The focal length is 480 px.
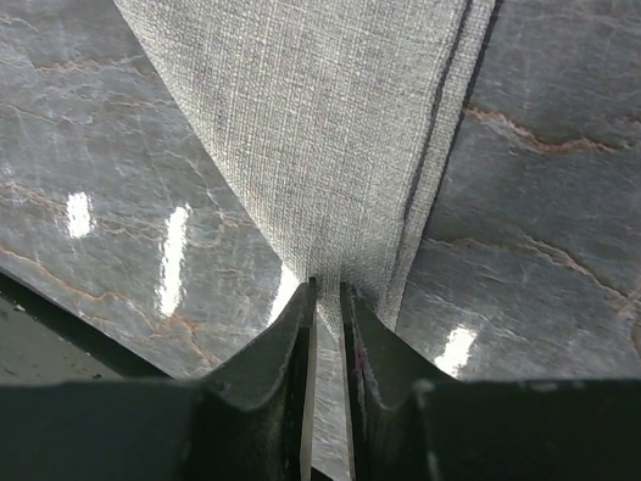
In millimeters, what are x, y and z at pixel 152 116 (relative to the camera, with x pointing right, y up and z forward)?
(-54, 41, 155)

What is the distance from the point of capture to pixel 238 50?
12.7 centimetres

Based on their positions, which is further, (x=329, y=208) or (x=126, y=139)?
(x=126, y=139)

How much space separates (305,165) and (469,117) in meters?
0.05

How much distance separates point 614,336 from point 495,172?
0.176ft

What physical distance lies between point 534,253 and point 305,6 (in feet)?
0.28

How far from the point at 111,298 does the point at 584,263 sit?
189 millimetres

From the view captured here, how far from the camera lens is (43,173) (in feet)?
0.64

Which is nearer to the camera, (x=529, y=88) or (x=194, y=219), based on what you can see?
(x=529, y=88)

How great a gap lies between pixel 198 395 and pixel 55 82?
0.553ft

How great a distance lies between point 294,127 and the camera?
13.1 cm

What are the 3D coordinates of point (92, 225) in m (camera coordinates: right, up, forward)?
(-0.093, 0.006, 0.197)

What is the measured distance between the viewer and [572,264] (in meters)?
0.12

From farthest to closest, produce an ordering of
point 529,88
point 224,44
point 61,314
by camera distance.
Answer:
point 61,314 → point 224,44 → point 529,88

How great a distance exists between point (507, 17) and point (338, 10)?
3.9 centimetres

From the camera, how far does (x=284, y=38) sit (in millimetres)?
121

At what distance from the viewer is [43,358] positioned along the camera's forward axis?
0.27m

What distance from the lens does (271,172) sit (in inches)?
5.56

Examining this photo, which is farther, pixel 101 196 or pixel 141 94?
pixel 101 196

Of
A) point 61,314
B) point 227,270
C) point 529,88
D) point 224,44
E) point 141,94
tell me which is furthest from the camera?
point 61,314

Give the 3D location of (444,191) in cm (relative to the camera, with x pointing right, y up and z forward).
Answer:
(3.2, 1.3, 12.3)

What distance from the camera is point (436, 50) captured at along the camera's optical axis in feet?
0.35

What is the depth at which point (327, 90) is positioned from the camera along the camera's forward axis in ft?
0.40
